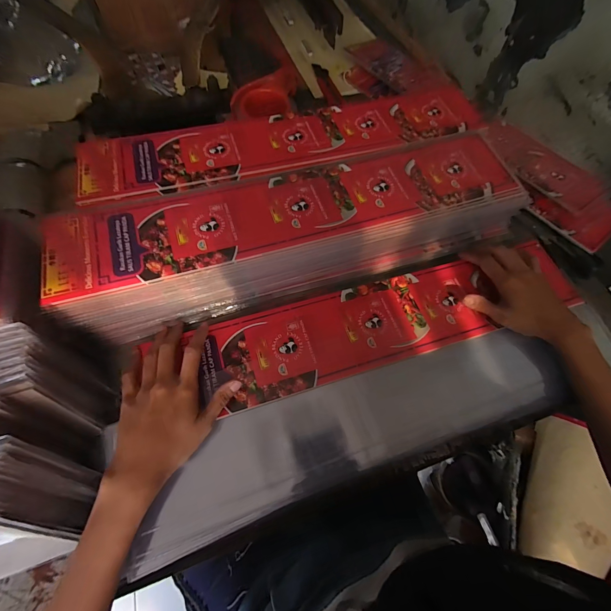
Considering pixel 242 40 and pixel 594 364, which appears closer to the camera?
pixel 594 364

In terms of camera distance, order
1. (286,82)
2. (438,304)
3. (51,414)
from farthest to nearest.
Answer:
(286,82) → (438,304) → (51,414)

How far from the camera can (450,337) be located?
1.193 ft

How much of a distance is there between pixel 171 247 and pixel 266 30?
647 mm

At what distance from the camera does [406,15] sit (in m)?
1.262

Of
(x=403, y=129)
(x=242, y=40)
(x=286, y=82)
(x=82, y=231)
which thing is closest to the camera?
(x=82, y=231)

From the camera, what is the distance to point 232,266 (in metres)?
0.329

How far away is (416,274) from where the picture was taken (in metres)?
0.404

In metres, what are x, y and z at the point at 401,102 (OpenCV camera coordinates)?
(0.143, -0.303, 0.454)

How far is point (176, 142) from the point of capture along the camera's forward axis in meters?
0.400

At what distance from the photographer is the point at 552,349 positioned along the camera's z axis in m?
0.350

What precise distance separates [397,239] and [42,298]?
0.391 meters

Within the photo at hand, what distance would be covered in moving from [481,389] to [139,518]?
0.360 meters

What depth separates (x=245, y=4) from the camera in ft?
2.299

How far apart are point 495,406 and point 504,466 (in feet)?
2.003

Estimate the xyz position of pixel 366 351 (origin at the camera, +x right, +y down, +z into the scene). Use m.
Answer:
(0.071, 0.053, 0.351)

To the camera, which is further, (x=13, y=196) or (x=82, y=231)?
(x=13, y=196)

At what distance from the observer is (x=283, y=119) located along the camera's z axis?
16.92 inches

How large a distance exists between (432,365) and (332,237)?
0.630ft

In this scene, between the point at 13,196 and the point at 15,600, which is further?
the point at 13,196

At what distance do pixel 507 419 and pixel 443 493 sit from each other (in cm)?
74.6

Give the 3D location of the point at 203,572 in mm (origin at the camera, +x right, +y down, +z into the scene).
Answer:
(-154, 404, 460)

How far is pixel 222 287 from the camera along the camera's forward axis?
1.138ft
